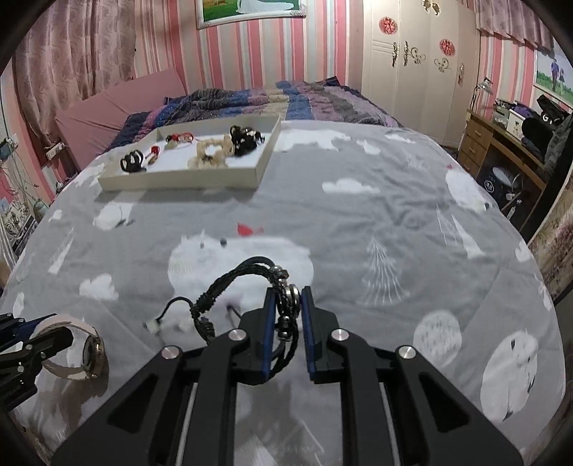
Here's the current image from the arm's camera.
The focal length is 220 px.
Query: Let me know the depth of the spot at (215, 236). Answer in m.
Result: 0.236 m
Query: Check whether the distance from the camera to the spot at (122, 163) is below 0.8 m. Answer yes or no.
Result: Yes
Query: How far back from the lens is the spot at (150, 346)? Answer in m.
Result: 0.148 m
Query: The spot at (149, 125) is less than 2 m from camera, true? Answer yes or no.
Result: Yes
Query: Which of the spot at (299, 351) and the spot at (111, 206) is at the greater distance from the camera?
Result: The spot at (111, 206)
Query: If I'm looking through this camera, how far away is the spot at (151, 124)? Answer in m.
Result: 1.305 m
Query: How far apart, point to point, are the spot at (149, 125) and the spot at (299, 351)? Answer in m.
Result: 1.825 m
